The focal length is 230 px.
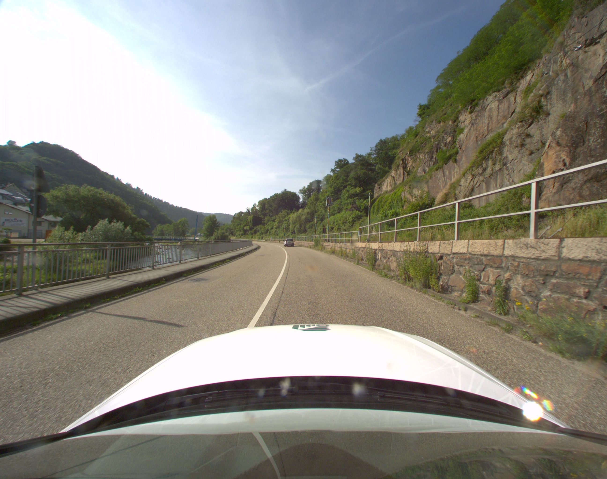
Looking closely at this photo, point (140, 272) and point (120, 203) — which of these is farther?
point (120, 203)

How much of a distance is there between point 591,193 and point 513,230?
11.2 ft

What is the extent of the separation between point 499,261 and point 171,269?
11607 millimetres

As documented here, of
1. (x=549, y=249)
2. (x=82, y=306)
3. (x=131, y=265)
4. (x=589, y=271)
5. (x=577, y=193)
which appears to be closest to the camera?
(x=589, y=271)

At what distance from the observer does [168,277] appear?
29.0ft

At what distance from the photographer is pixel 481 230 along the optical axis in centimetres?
1452

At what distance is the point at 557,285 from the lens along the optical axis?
11.0ft

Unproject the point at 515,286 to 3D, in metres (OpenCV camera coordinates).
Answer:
(3.73, 0.86, 4.08)

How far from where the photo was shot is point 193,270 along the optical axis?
10.9 meters

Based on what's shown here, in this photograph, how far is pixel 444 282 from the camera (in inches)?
236

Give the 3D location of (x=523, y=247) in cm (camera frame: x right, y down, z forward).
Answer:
(377, 16, 397)

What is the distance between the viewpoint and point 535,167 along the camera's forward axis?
13.7 metres

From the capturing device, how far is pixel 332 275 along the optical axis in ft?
31.0

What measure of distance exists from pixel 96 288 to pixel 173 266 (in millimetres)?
4847

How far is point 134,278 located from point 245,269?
4.76m

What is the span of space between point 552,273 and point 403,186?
3922 cm

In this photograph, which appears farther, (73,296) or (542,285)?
(73,296)

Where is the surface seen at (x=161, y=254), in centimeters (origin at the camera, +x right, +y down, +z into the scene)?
(-698, 78, 1088)

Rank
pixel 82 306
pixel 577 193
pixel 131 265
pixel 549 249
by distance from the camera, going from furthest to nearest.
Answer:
pixel 577 193 > pixel 131 265 > pixel 82 306 > pixel 549 249

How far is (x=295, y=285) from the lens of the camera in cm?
755

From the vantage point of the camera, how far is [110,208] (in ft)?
196

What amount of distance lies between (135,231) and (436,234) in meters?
89.3

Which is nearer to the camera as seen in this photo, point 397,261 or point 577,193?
point 397,261
